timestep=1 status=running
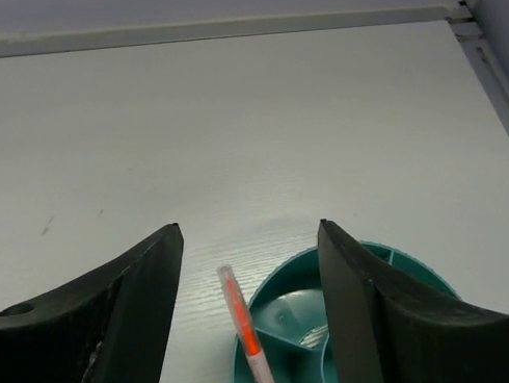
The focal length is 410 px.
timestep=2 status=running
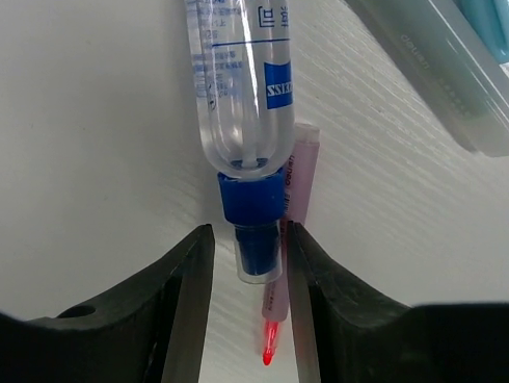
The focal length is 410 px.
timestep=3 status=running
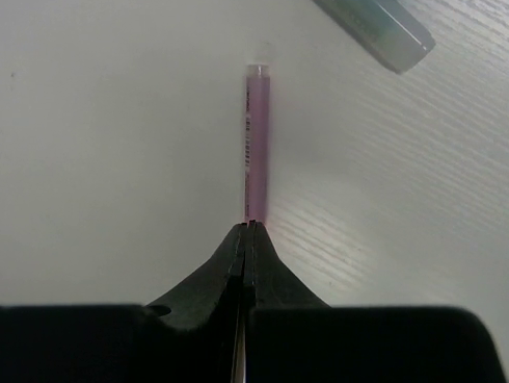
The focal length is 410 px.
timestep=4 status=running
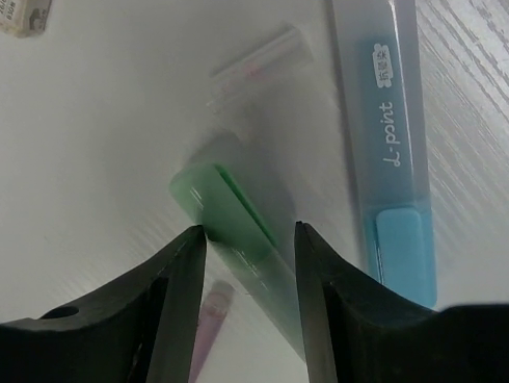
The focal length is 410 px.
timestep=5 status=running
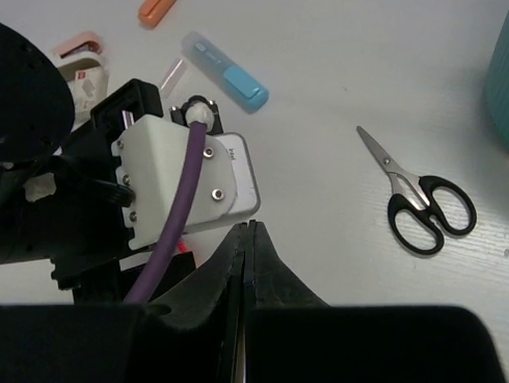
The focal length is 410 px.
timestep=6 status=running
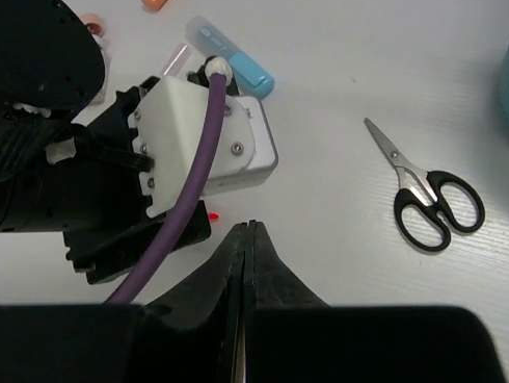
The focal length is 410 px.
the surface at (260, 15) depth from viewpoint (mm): 392
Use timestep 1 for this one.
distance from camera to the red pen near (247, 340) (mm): 221
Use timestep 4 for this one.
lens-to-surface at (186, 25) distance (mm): 138
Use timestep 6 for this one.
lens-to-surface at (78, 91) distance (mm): 136
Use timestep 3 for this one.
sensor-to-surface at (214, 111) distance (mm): 209
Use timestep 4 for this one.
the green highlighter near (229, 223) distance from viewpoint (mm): 145
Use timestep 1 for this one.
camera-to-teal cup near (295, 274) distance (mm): 257
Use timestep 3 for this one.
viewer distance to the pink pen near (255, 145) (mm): 204
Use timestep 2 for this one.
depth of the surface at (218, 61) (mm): 119
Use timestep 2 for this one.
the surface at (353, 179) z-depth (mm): 157
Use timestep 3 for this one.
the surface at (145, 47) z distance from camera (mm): 208
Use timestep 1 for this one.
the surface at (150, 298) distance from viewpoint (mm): 110
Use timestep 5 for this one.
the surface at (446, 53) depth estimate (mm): 339
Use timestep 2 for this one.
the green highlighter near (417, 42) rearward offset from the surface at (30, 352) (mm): 87
